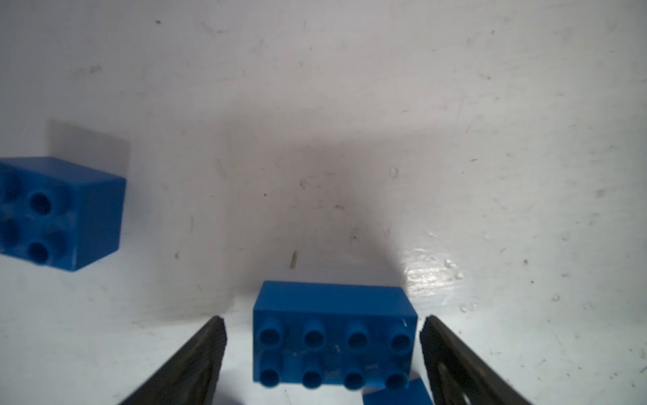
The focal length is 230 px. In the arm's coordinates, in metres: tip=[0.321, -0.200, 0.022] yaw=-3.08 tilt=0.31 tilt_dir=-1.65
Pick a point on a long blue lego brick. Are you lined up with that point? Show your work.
Long blue lego brick: at (334, 336)
Where the gripper would land: (322, 326)
Offset right in the picture ≈ 0.004 m
Offset up in the picture ≈ 0.003 m
Picture right, in the arm's axes = (cos(yaw), sin(yaw)) = (cos(-3.08), sin(-3.08)) = (-0.998, -0.062)
Picture up, in the arm's axes = (-sin(yaw), cos(yaw)) = (0.062, -0.998)
Move = offset right × picture right + offset up × picture up = 0.004 × (-0.998, -0.062) + 0.003 × (0.062, -0.998) = (-0.004, -0.003) m
Goal = tip + move = (0.321, -0.200) + (-0.004, -0.003) = (0.317, -0.203) m
Distance to move = √((-0.004)² + (-0.003)²) = 0.005 m
Lined up (within 0.02 m)? 0.005 < 0.02, so yes
